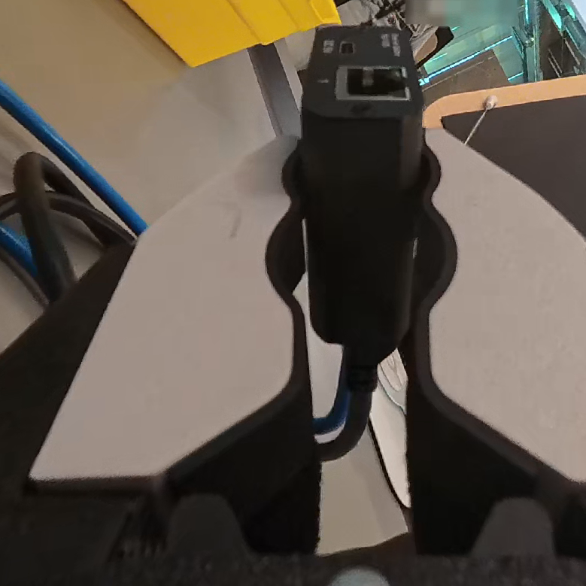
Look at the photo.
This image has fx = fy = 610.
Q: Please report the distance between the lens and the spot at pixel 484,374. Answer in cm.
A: The camera is 7 centimeters from the spot at pixel 484,374.
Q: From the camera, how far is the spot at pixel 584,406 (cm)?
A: I'd say 7 centimeters.
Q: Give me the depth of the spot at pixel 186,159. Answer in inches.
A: Depth: 13 inches.
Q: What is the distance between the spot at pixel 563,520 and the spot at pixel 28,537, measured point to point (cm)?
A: The distance is about 5 centimeters.
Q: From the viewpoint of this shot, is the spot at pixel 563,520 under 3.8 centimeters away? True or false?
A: false
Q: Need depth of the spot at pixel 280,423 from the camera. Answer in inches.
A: Approximately 3 inches.
